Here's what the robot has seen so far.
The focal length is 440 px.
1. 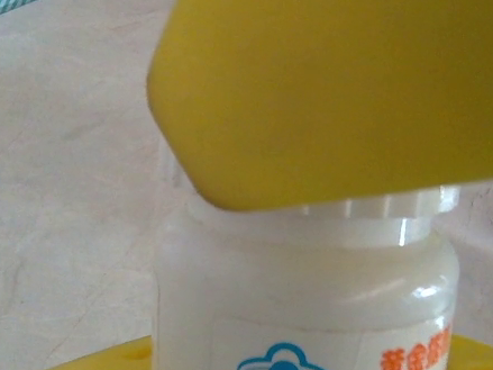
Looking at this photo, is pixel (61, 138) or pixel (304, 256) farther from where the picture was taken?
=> pixel (61, 138)
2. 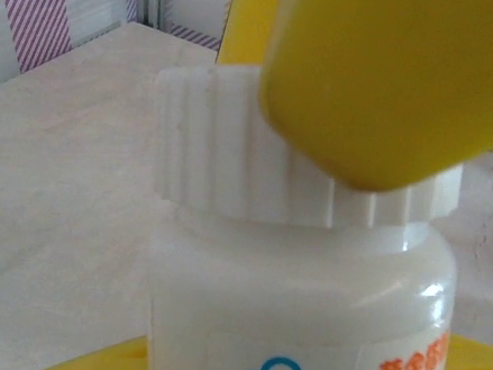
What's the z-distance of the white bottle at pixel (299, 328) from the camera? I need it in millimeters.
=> 49mm
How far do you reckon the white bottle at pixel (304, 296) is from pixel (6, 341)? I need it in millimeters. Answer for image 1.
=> 312mm
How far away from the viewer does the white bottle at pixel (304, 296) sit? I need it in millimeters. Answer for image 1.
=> 53mm
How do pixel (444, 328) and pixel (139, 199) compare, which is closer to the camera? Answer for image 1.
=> pixel (444, 328)
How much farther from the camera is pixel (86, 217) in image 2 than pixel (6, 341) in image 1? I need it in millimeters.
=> 69mm
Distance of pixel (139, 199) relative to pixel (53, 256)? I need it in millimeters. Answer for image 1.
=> 79mm
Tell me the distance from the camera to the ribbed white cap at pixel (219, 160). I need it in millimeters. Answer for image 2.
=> 48mm
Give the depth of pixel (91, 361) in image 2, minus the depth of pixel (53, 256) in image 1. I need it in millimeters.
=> -267mm
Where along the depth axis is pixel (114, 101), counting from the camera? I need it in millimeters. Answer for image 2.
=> 504mm
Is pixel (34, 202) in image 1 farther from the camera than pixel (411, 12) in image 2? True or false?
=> true
